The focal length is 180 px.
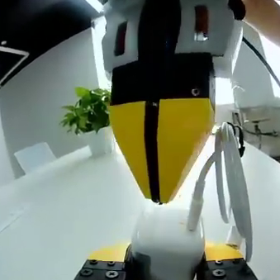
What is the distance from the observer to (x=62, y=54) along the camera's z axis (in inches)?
94.74

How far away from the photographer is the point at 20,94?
2673mm

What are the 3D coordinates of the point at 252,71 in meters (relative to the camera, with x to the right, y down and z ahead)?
(1.408, -0.954, 1.811)

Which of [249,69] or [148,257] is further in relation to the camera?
[249,69]

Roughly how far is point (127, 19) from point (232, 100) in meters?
2.28

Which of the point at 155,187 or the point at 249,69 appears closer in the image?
the point at 155,187

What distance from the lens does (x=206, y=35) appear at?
7.1cm

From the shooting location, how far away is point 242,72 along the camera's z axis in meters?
1.86

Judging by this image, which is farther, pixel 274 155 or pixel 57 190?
pixel 274 155

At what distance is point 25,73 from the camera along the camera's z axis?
2600 mm

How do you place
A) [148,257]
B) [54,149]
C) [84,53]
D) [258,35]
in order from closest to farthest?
[148,257]
[258,35]
[84,53]
[54,149]

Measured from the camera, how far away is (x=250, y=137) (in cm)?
183.7

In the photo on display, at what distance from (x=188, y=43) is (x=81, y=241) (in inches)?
9.37

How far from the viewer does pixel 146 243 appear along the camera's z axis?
74 mm

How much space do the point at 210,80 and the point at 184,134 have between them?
1.04 inches

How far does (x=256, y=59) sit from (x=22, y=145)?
402.7 centimetres

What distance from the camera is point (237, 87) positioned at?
1.91 m

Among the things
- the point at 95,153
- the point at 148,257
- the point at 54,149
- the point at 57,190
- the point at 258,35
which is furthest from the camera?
the point at 54,149

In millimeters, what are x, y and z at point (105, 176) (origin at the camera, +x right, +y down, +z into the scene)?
(-97, 98, 471)

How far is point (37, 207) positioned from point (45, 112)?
8.814ft

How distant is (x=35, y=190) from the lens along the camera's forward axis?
50.6 cm

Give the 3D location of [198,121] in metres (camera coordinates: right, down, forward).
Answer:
(0.023, -0.008, 0.068)

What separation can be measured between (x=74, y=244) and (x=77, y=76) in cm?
262.5
